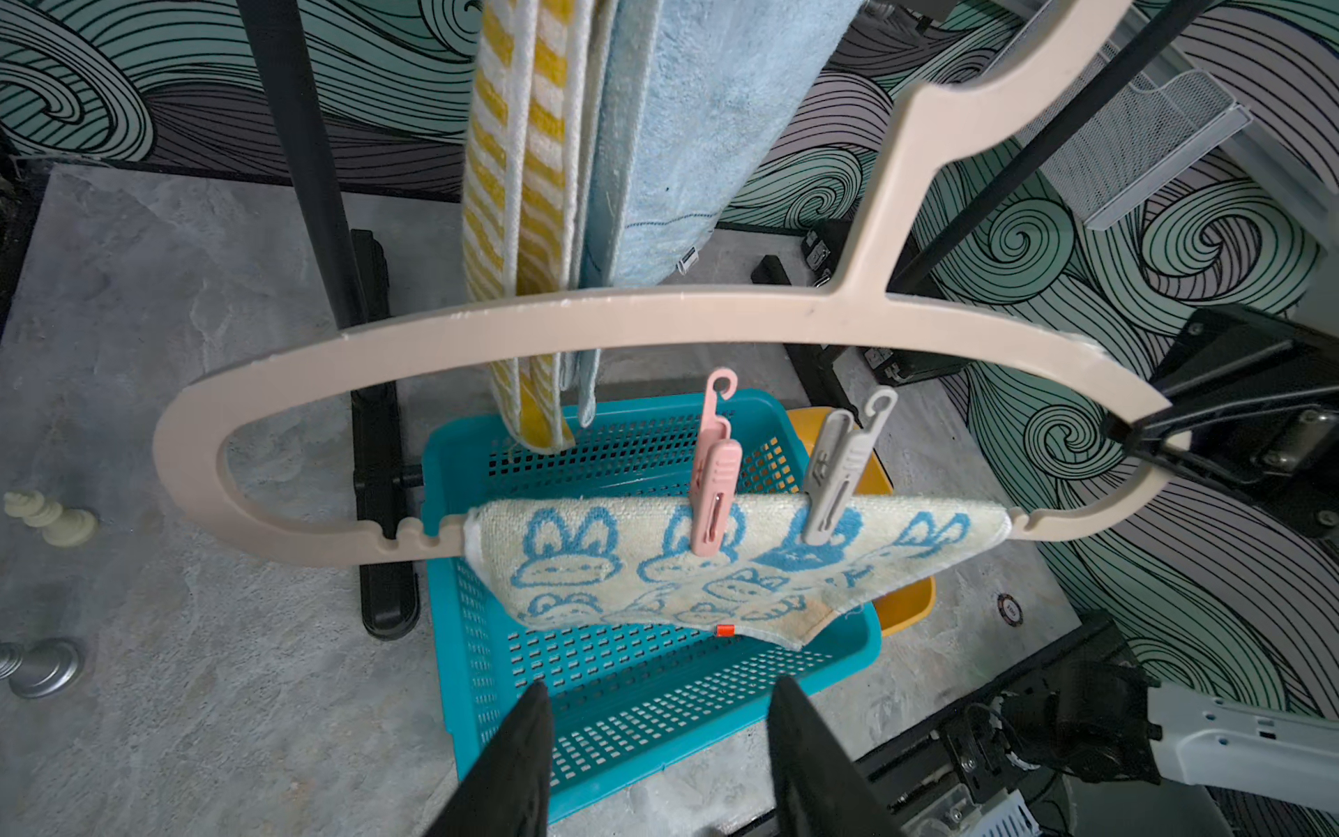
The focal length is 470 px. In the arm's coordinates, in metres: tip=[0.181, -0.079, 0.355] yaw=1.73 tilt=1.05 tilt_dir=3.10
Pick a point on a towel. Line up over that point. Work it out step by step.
Towel: at (595, 571)
Spot straight below the gripper: (517, 720)
Gap right in the image ≈ 0.007 m
Gap up in the image ≈ 0.051 m
Image right, in the arm's axes = (cos(yaw), sin(yaw)) = (cos(1.73), sin(1.73)) = (-0.159, 0.987)
Image up, in the arm's axes = (-sin(yaw), cos(yaw)) = (-0.987, -0.159)
Move = gap right * image right + gap up * image up = 0.007 * (-0.159, 0.987) + 0.051 * (-0.987, -0.159) = (-0.051, -0.001) m
Target = tip + move = (0.181, -0.079) + (-0.051, -0.001) = (0.130, -0.080) m
Distance to move = sqrt((-0.051)^2 + (-0.001)^2) = 0.051 m
Lined up before moving (within 0.02 m)? 0.051 >= 0.02, so no
